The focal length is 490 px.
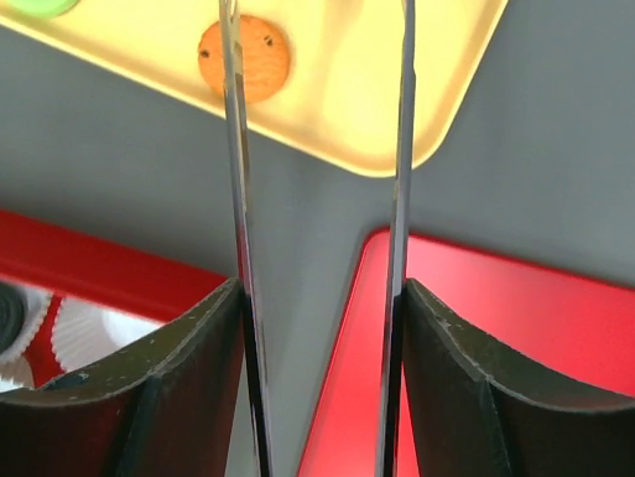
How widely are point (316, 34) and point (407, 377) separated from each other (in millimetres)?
170

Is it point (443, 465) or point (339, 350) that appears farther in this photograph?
point (339, 350)

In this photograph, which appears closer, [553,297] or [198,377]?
[198,377]

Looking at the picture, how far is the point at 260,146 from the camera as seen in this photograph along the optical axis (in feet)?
0.807

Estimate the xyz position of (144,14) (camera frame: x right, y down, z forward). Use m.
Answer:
(-0.082, -0.106, 0.228)

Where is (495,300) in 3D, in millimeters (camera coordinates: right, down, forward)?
(99, 34, 266)

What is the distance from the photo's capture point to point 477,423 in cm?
7.2

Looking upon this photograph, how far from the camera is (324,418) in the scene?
0.287 meters

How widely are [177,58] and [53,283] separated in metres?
0.118

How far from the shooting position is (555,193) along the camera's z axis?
25.0 cm

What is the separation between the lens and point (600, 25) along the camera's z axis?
8.95 inches

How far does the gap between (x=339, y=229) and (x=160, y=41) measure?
0.128 m

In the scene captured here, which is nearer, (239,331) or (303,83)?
(239,331)

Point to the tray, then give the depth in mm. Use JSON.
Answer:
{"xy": [458, 46], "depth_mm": 230}

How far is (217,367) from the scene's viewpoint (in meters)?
0.106

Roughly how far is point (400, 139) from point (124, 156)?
5.50 inches

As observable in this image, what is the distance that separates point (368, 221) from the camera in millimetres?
256

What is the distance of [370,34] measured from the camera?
9.03 inches
